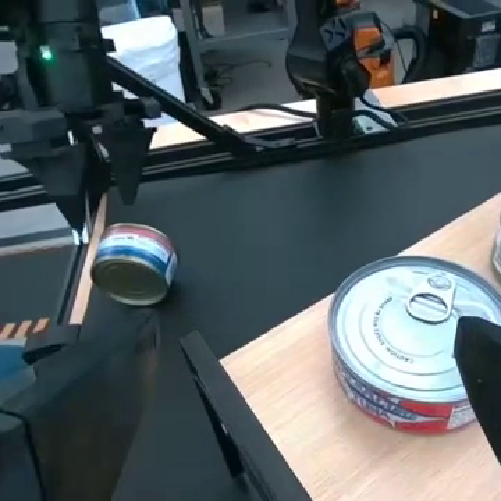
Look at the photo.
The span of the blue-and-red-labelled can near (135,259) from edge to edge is 77 mm.
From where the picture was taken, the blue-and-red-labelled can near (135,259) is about 435 mm away.
